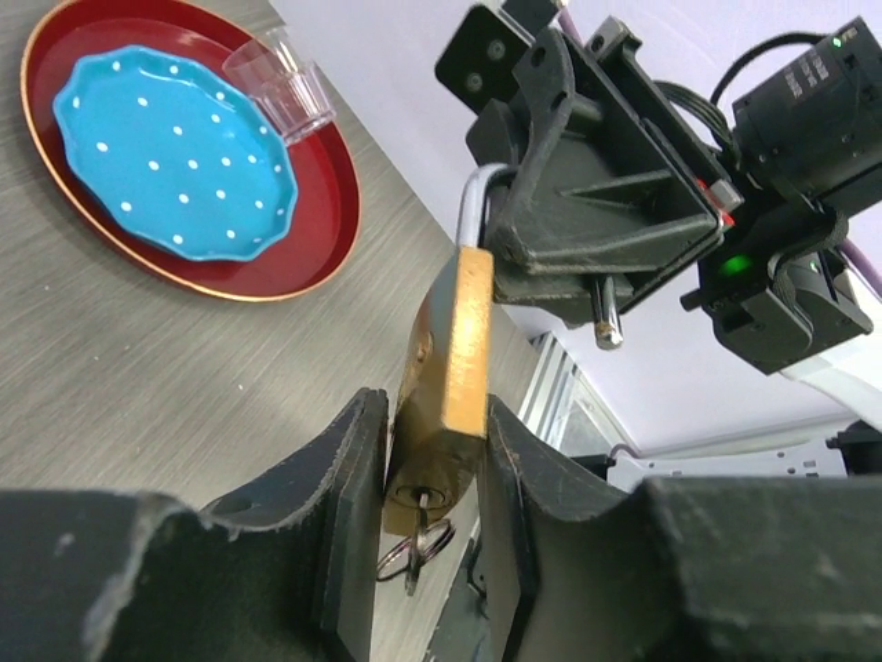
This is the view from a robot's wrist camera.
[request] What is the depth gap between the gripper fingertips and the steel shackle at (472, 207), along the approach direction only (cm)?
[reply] The steel shackle at (472, 207): 4.3 cm.
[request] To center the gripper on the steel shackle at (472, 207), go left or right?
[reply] Right.
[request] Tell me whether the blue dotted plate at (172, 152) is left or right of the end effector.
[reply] I'm going with left.
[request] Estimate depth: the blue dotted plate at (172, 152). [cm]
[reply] Its depth is about 46.0 cm.
